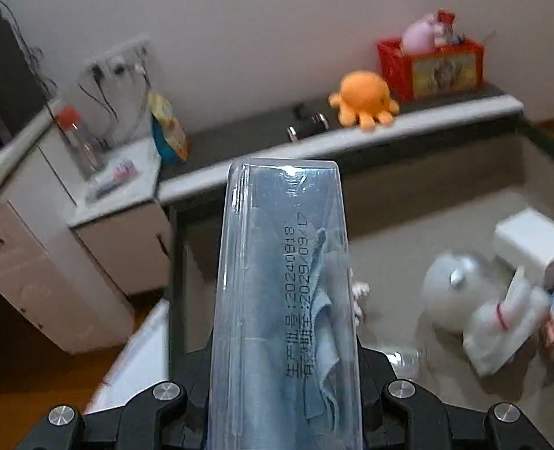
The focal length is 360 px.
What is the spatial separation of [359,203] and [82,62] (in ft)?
3.764

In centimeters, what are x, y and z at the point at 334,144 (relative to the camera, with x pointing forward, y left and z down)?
(90.6, -15.0, -21.0)

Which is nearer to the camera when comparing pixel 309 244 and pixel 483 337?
pixel 309 244

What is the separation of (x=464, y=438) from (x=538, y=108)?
187.5cm

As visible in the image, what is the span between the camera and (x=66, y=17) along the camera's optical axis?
2.821 feet

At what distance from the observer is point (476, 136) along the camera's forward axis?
0.764ft

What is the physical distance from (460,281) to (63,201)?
3.506 feet

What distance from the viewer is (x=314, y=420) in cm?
6.9

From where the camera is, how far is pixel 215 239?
0.241 metres

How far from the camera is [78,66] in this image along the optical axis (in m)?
0.977

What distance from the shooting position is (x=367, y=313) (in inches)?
7.92

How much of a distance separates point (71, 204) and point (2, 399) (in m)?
0.916

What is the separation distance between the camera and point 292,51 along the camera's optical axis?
3.550 ft

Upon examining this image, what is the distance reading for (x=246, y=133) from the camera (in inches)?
43.32

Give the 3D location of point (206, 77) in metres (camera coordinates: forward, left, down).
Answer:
(1.097, 0.234, -0.490)

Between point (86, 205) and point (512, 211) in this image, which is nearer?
point (512, 211)
